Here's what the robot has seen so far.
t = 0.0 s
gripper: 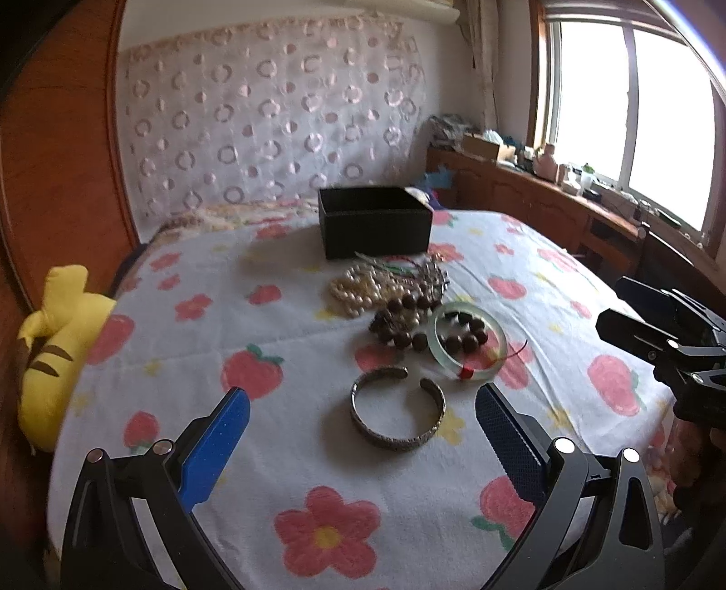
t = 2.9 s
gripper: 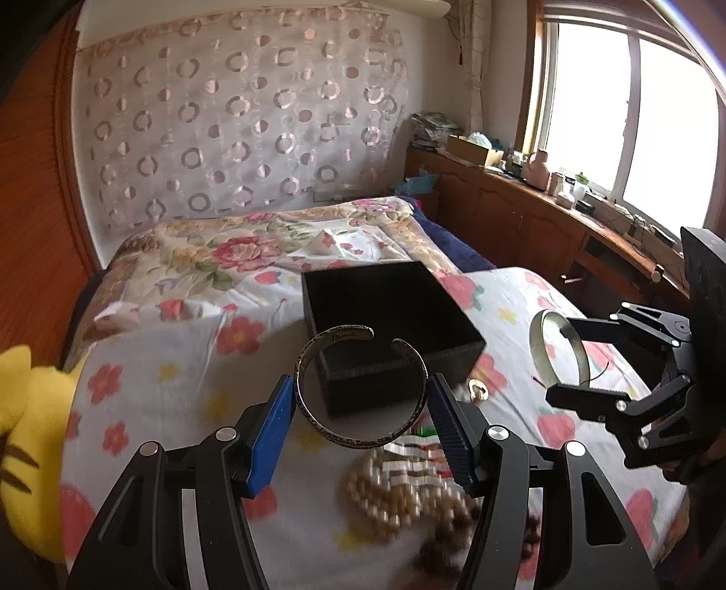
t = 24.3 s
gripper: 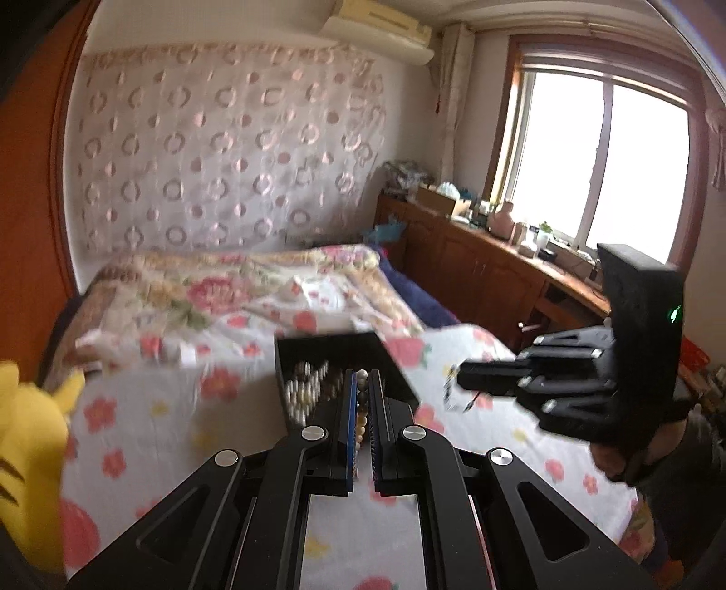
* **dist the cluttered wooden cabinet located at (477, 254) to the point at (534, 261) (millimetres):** 346
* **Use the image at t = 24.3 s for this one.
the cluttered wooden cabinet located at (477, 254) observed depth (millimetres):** 1492
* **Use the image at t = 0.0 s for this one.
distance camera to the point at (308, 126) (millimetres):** 1693
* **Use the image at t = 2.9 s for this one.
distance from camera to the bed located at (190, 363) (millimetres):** 232
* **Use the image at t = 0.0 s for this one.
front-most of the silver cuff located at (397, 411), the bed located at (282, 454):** bed
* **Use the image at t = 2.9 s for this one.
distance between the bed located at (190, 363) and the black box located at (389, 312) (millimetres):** 215
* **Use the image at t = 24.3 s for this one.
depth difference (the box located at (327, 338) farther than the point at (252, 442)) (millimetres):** 91
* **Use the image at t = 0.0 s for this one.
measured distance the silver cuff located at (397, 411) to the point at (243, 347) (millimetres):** 129
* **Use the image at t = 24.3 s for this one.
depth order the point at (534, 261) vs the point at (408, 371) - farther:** point at (534, 261)
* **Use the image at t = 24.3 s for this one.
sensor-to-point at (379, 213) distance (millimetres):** 2226
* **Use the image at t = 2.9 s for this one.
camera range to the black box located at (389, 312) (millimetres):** 302
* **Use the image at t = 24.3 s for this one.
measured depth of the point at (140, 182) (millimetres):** 1252
